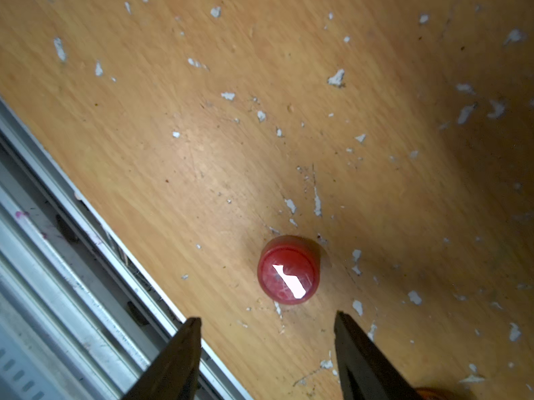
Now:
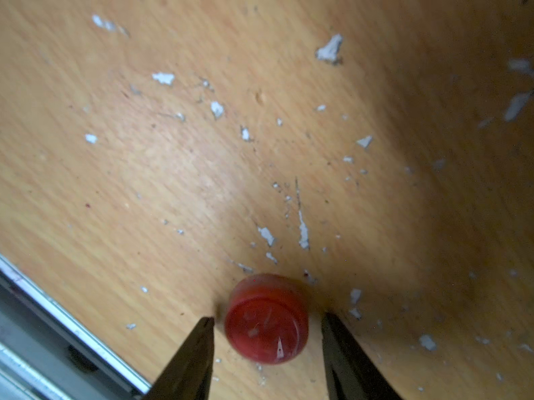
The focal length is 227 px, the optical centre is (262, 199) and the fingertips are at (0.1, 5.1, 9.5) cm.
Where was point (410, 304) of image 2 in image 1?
[399, 264]
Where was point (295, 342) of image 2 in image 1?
[310, 286]
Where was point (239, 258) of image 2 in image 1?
[270, 223]
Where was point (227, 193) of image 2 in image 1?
[264, 173]
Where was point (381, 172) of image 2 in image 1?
[373, 159]
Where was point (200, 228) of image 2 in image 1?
[243, 199]
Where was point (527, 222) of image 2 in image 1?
[483, 198]
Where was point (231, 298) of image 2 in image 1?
[262, 253]
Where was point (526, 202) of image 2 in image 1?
[480, 182]
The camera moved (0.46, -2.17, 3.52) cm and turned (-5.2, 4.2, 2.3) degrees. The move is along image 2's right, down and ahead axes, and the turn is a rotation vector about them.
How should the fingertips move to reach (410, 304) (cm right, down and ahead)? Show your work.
Same point in image 1: (399, 264)
Lens distortion: small
With the camera's turn undone = (399, 264) rotated by (5.2, -4.2, -2.3) degrees = (377, 235)
Disparity in y = 235 - 304 = -69 px
Pixels from centre = 235 - 199 = 36 px
Depth = (focal length × move down - pixels from centre × move ahead) / disparity = (227 × (-2.17) - 36 × 3.52) / (-69) = (-492.59 - 126.72) / (-69) = -619.31 / (-69) = 9.0 cm
Right of the camera ≈ 5.9 cm
Down from the camera ≈ 3.9 cm
Offset = (right, down, depth) - fingertips = (5.9, 3.9, 9.0) - (0.1, 5.1, 9.5) = (5.8, -1.2, -0.5) cm
Between the fingers? no
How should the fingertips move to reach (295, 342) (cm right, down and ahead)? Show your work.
Same point in image 1: (310, 286)
Lens distortion: small
With the camera's turn undone = (310, 286) rotated by (5.2, -4.2, -2.3) degrees = (295, 261)
Disparity in y = 261 - 342 = -81 px
Pixels from centre = 261 - 199 = 62 px
Depth = (focal length × move down - pixels from centre × move ahead) / disparity = (227 × (-2.17) - 62 × 3.52) / (-81) = (-492.59 - 218.24) / (-81) = -710.83 / (-81) = 8.8 cm
Right of the camera ≈ 1.3 cm
Down from the camera ≈ 5.2 cm
Offset = (right, down, depth) - fingertips = (1.3, 5.2, 8.8) - (0.1, 5.1, 9.5) = (1.2, 0.1, -0.7) cm
Between the fingers? yes
